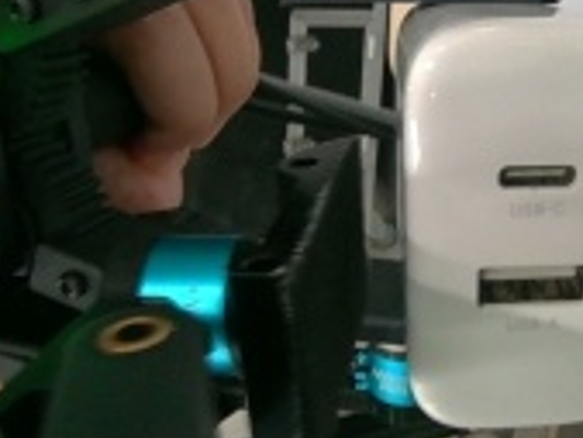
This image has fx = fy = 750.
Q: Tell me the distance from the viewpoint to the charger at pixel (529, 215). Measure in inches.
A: 4.0 inches
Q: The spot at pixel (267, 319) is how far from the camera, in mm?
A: 78 millimetres
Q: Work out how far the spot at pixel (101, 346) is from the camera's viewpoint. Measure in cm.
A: 7.4 centimetres
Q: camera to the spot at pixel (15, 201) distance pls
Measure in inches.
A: 5.9 inches
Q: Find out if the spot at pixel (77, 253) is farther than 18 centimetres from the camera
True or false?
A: false
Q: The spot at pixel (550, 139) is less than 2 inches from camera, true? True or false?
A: false
